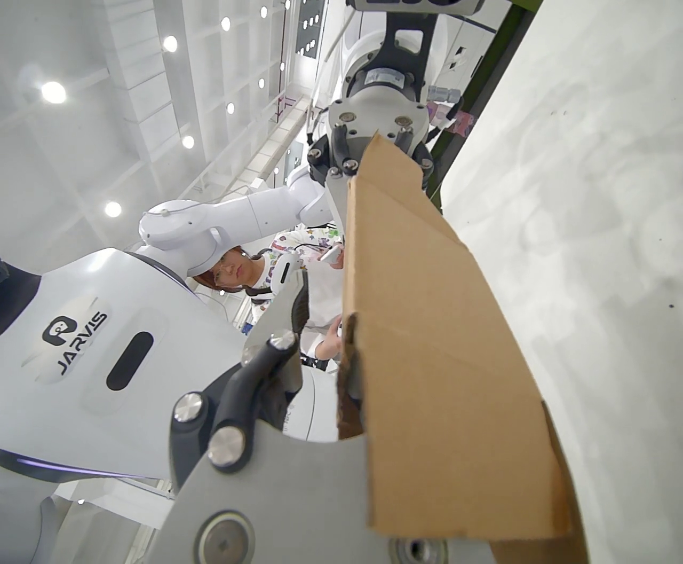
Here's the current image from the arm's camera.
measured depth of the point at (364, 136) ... 0.17 meters
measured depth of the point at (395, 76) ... 0.18 meters
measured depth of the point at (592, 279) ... 0.18 meters
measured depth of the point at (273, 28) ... 5.36 meters
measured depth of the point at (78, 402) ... 0.24 meters
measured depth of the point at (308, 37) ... 5.47 meters
